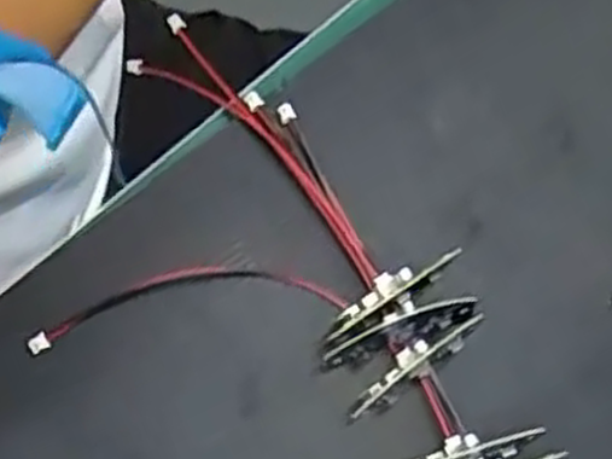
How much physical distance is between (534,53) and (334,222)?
0.125 m

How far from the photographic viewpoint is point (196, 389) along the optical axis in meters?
0.380

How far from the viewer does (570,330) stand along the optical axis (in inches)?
16.05

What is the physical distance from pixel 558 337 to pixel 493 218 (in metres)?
0.057

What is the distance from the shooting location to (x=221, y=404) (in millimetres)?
382

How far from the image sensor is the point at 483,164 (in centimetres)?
42.4

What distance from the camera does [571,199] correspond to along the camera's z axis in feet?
1.378

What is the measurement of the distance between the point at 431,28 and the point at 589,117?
8.0cm

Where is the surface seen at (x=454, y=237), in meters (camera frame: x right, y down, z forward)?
(0.062, 0.004, 0.412)

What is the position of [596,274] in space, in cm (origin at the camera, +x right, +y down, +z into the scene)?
(12.1, 2.0, 41.2)

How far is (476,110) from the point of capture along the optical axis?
1.420 feet

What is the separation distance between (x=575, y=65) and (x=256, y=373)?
202 mm

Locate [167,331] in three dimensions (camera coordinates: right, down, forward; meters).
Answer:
(-0.057, 0.042, 0.385)

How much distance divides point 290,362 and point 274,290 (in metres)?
0.031

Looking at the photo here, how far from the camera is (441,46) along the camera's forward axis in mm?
440

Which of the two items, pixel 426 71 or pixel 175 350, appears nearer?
pixel 175 350

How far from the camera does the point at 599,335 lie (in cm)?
40.8

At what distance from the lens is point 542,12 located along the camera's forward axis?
46.1cm
